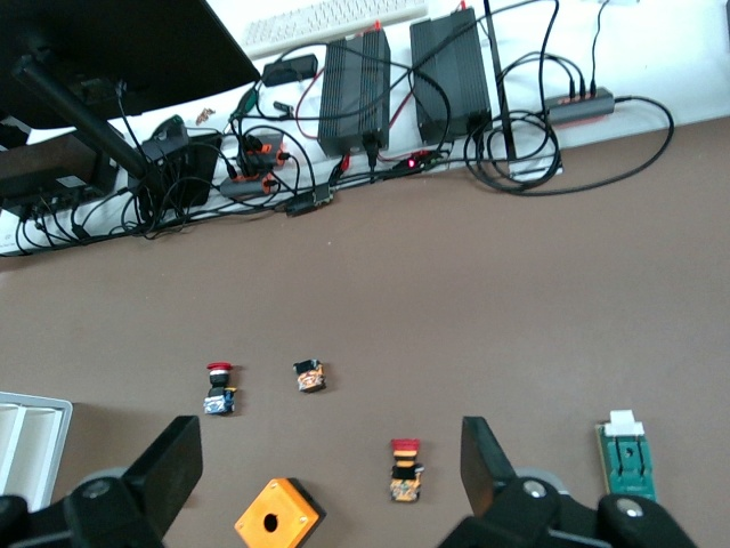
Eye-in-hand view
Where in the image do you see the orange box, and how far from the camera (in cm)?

column 273, row 525, 56 cm

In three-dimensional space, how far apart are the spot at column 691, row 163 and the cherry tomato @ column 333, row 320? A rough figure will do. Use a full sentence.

No cherry tomato in view, so I can't say.

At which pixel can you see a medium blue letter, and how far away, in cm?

I don't see the medium blue letter anywhere in the frame.

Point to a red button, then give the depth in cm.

column 404, row 469, 56 cm

